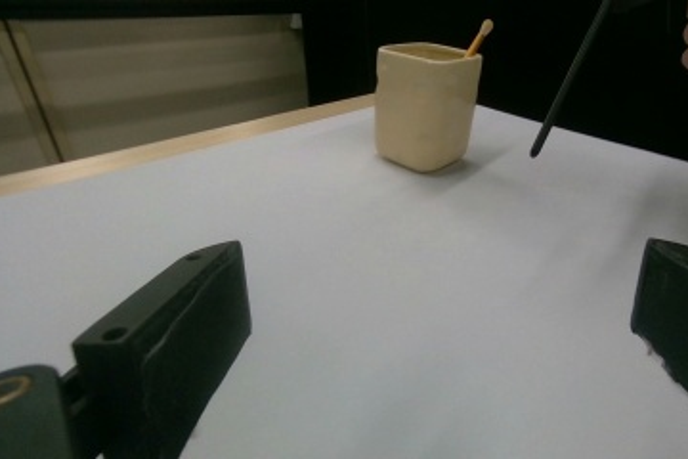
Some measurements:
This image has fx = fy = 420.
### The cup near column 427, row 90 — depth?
About 15in

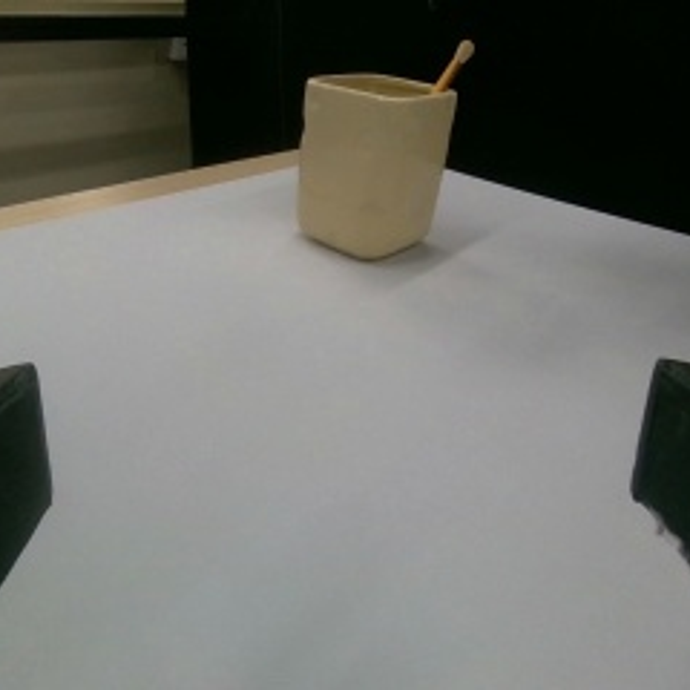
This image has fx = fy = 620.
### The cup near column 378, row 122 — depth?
About 15in

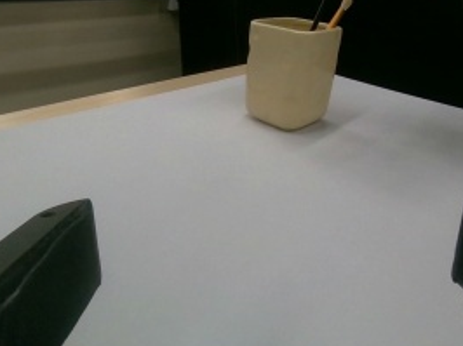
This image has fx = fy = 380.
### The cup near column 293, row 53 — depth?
About 15in

